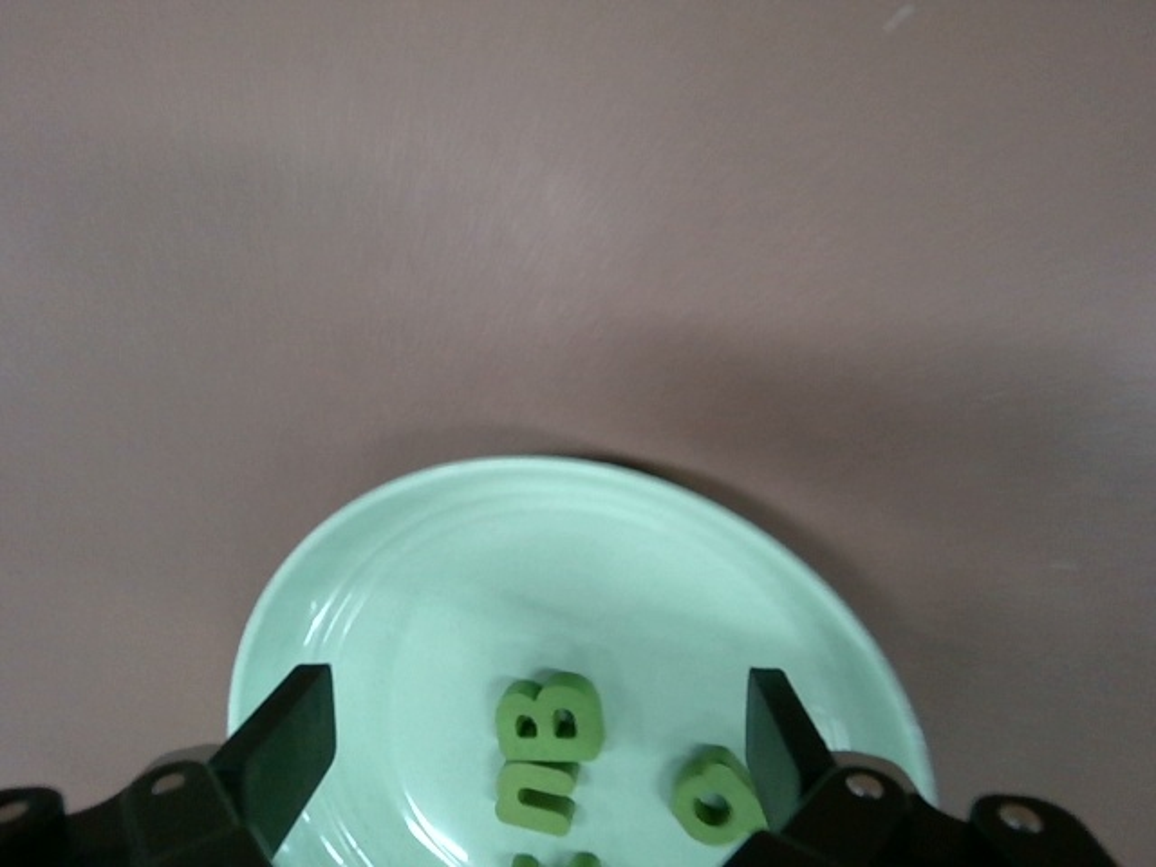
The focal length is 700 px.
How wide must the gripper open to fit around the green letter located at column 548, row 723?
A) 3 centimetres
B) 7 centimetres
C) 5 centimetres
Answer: A
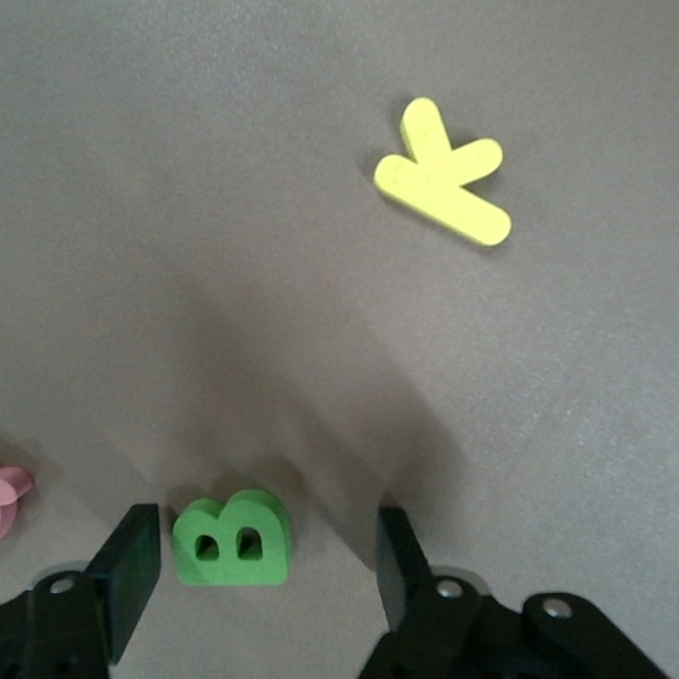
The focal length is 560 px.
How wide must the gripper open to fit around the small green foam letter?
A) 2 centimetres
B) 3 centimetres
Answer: B
